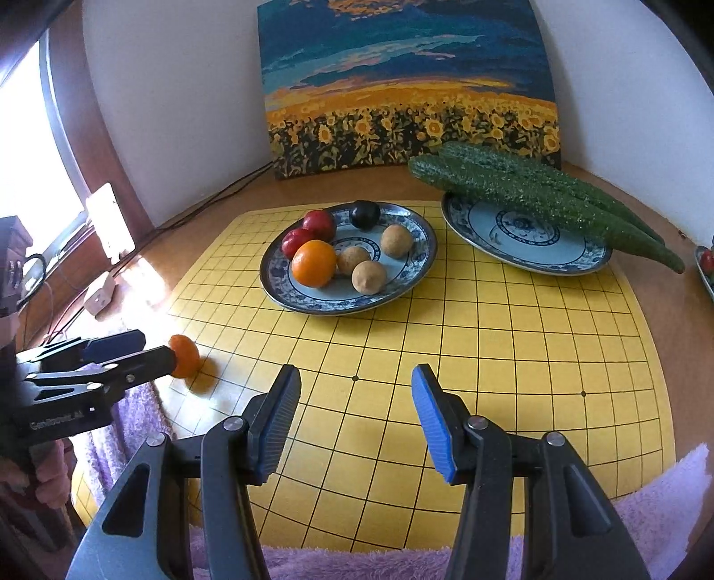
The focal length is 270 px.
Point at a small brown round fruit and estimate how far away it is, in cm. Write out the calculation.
Pixel: (368, 275)
Endpoints: (351, 277), (386, 277)
Size in pixels = 386 - 351 = 35 px
True size ~ 2.3 cm
Depth = focal length * true size / size in pixels = 270 * 2.3 / 35 = 17.7 cm
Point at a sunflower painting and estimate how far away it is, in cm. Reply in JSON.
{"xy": [365, 81], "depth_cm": 32.6}
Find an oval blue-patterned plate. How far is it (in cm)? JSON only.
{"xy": [335, 299], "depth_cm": 19.8}
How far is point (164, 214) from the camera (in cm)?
45.3
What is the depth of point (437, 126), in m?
0.34
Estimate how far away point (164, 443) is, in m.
0.06
